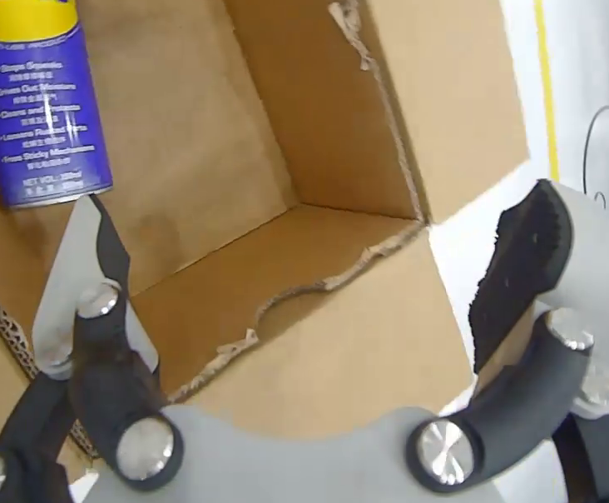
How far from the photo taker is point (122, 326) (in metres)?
0.088

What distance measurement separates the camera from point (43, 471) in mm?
79

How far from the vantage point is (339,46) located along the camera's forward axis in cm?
24.7

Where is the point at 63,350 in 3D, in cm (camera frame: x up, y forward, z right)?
(-2.1, 8.8, -5.1)

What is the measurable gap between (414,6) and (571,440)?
24.5cm

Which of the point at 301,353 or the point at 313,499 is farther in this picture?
the point at 301,353

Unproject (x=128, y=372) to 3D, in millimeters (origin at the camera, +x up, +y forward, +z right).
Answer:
(-22, 77, -33)

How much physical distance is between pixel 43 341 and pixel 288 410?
0.170 metres

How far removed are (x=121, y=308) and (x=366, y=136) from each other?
0.725 ft

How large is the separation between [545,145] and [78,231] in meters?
2.292

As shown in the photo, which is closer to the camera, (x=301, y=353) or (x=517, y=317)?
(x=517, y=317)

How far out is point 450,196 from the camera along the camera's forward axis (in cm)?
27.8

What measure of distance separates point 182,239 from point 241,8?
0.205 metres

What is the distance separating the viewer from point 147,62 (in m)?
0.297

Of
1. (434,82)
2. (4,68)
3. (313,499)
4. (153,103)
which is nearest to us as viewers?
(313,499)

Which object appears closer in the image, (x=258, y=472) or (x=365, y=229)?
(x=258, y=472)

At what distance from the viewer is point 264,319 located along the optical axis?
0.241 m

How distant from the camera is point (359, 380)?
0.260 m

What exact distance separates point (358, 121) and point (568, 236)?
21.0 cm

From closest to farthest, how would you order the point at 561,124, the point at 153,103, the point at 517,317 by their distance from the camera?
1. the point at 517,317
2. the point at 153,103
3. the point at 561,124

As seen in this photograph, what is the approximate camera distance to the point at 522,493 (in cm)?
218.0

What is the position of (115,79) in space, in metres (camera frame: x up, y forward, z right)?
(0.130, 0.288, -0.149)

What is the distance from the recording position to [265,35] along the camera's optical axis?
304mm
